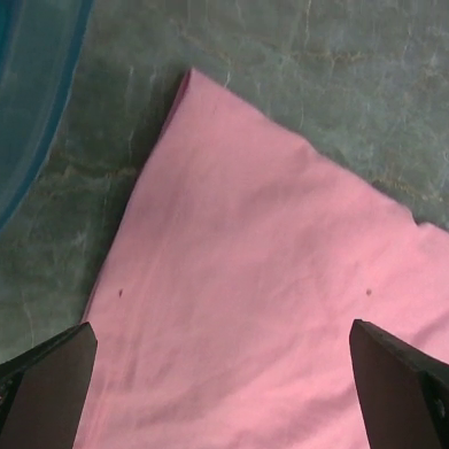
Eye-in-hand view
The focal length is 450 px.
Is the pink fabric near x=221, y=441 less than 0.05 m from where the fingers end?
no
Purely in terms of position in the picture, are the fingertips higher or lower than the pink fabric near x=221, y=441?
higher
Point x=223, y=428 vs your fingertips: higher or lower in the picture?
lower
